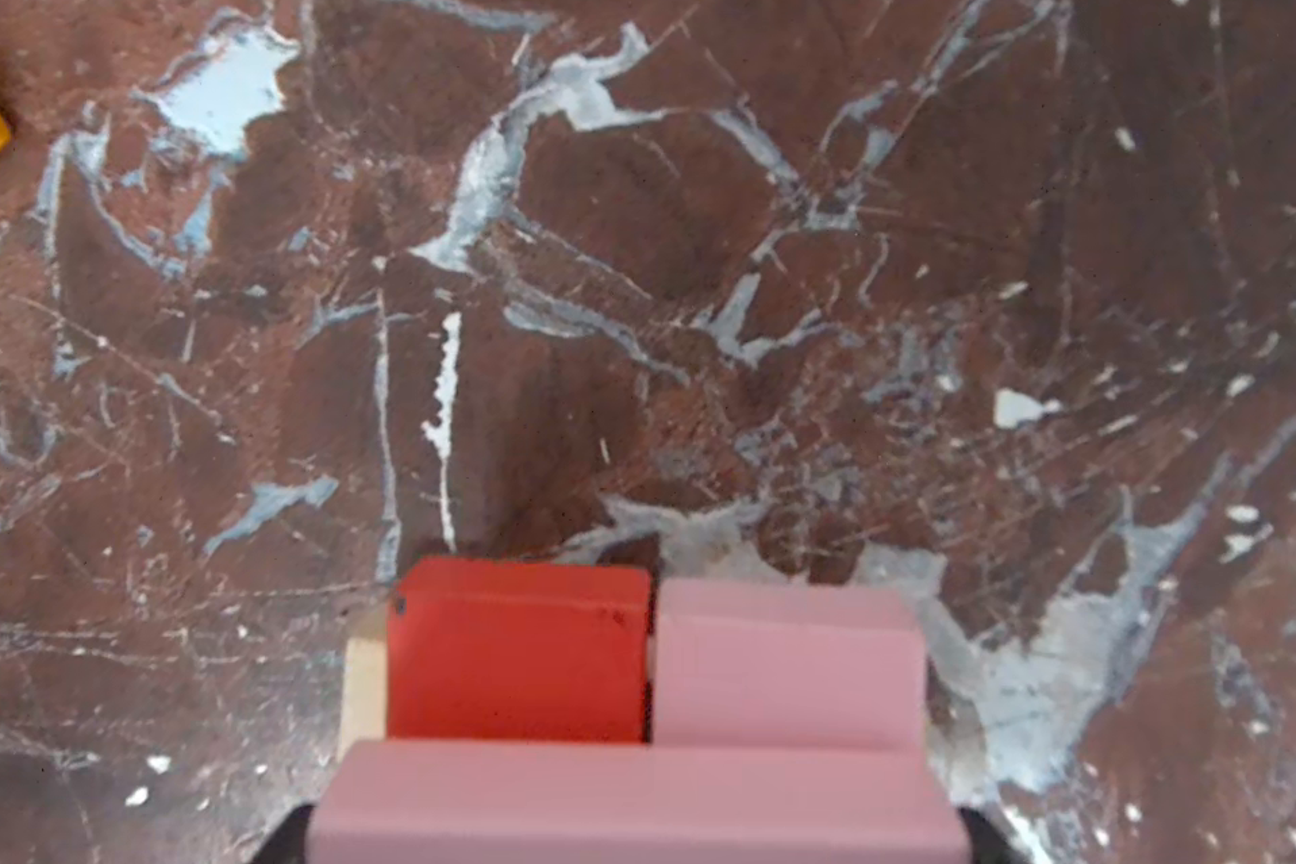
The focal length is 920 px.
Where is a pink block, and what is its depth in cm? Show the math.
Location: (788, 669)
Endpoints: (652, 658), (924, 676)
Apparent size = sqrt((924 - 652)^2 + (676 - 658)^2) = 273 px
Physical size: about 3.0 cm
Depth = focal length * physical size / apparent size = 920 * 3.0 / 273 = 10.1 cm
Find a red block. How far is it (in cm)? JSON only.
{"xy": [518, 649], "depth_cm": 10.2}
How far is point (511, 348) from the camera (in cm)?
13.1
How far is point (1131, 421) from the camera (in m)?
0.124
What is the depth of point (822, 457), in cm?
12.8
